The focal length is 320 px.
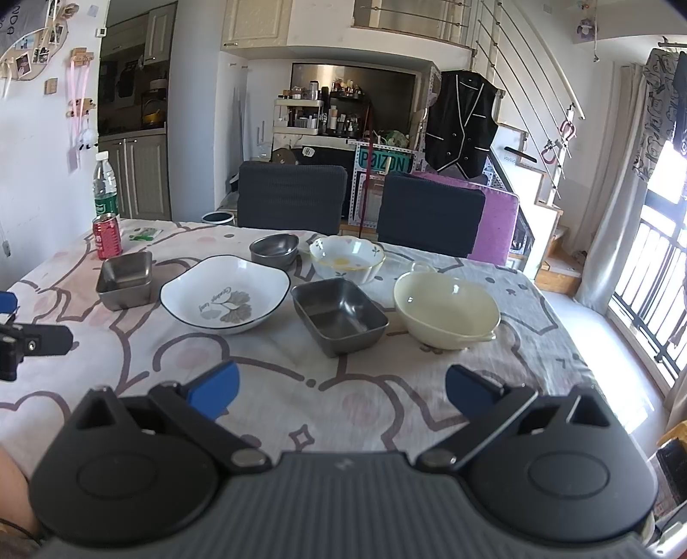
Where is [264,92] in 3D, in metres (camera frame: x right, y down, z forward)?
(-0.640, -1.646, 2.204)

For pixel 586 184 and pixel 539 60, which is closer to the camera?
pixel 539 60

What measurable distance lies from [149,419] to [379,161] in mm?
2153

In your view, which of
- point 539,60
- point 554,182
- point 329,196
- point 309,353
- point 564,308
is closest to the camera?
point 309,353

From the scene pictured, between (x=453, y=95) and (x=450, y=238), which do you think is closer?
(x=450, y=238)

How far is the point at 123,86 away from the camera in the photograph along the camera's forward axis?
6.730ft

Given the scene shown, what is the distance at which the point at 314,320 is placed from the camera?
43.2 cm

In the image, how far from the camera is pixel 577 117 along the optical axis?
1.618 metres

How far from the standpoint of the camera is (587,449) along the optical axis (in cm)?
4.8

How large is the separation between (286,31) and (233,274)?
6.416 feet

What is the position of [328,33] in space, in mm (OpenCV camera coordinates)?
(-84, -1614, 1513)

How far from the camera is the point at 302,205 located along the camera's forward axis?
3.626 feet

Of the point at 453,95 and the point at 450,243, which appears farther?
the point at 453,95

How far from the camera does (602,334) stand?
185.9cm

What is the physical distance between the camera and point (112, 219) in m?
0.517

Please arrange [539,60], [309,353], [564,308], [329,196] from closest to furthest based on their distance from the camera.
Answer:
[309,353] < [329,196] < [539,60] < [564,308]

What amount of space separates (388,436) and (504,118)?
7.177 feet

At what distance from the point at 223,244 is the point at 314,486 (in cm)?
67.8

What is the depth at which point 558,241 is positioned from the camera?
2.503 metres

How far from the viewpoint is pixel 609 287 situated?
80.47 inches

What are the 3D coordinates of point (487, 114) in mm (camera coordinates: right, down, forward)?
(917, -1128, 1645)

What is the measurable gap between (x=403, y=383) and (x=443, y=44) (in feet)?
6.768

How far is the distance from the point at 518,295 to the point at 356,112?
76.69 inches
